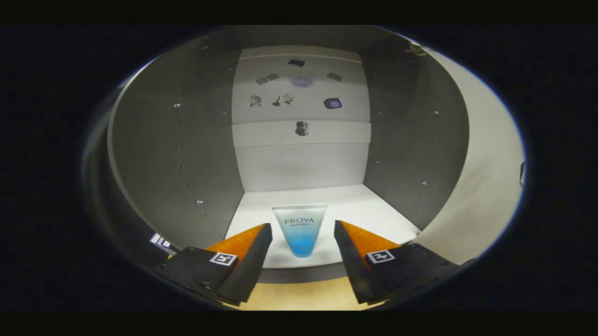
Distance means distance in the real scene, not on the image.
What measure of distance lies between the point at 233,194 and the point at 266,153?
5.69 inches

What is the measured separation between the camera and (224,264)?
6.1cm

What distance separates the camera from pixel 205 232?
0.595ft

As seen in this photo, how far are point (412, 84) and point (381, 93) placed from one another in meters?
0.114

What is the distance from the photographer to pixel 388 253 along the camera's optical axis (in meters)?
0.071

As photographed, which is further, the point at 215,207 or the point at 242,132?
the point at 242,132

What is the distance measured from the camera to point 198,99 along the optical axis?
0.559ft

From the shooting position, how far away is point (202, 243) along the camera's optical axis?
0.535ft

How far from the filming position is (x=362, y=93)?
347 millimetres

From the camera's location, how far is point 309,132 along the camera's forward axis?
1.233 feet

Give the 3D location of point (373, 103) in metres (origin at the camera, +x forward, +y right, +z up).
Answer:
(0.337, 0.187, 0.215)

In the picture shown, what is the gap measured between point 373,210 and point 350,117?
277mm

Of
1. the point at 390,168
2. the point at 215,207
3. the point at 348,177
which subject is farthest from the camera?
the point at 348,177

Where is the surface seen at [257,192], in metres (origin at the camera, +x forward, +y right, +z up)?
(0.409, -0.126, -0.060)

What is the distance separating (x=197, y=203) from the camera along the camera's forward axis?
0.178 m

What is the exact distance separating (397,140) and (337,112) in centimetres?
17.6

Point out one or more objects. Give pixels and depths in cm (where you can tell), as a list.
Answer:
- open grey-walled cabinet (187, 154): 16.1 cm
- door (486, 177)
- white shelf (369, 210): 31.7 cm
- tube (300, 229)

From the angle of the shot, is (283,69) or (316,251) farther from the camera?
(283,69)
